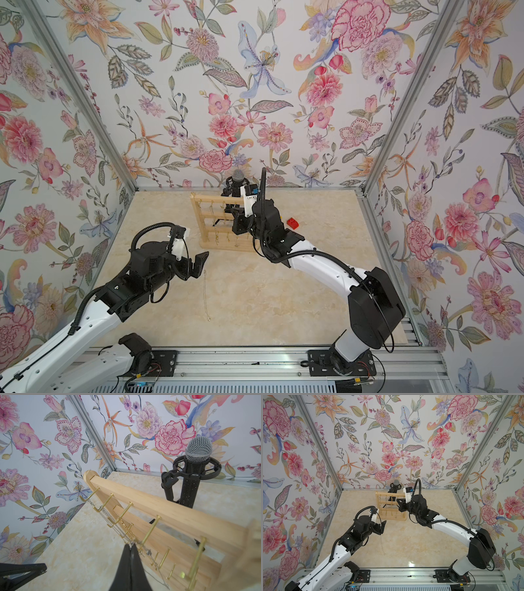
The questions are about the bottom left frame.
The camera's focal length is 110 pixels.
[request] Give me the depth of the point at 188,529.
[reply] Approximately 3.6 inches.
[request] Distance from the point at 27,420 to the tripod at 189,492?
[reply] Looks like 25.8 inches.
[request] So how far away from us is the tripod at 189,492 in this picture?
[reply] Around 11.5 inches.
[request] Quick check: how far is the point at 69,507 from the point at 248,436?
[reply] 31.0 inches or so.
